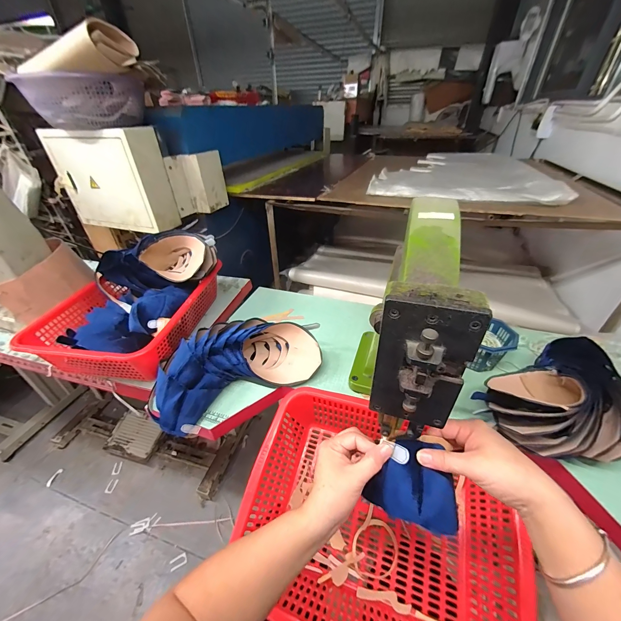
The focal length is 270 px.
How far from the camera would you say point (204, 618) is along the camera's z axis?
286mm

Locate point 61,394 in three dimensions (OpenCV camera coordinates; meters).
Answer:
(-1.250, 0.421, 1.379)

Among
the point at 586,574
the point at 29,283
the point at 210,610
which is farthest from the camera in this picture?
the point at 29,283

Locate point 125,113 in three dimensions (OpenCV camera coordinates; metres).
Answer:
(-0.658, -0.702, 0.976)

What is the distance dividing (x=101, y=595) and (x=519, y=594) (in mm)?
1188

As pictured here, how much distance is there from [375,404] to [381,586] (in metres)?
0.43

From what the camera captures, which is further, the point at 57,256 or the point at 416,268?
the point at 57,256

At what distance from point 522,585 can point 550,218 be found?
1.15m

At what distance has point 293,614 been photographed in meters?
0.39

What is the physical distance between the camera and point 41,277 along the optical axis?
656mm

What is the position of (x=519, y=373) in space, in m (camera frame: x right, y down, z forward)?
(0.399, 0.120, 0.523)

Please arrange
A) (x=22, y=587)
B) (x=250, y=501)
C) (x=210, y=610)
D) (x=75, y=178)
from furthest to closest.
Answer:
(x=75, y=178), (x=22, y=587), (x=250, y=501), (x=210, y=610)

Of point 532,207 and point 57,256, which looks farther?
point 532,207

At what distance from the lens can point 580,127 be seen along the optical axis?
1.59 metres

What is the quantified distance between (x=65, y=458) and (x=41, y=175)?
178.8 centimetres

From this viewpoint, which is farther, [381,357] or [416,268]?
[416,268]

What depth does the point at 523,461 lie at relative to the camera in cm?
26.4

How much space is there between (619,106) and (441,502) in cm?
213.5

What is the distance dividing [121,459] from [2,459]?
528mm

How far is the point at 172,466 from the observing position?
1141 mm

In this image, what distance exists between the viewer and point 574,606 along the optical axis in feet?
0.76

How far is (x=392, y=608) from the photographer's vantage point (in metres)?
0.46

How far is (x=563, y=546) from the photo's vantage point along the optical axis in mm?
235
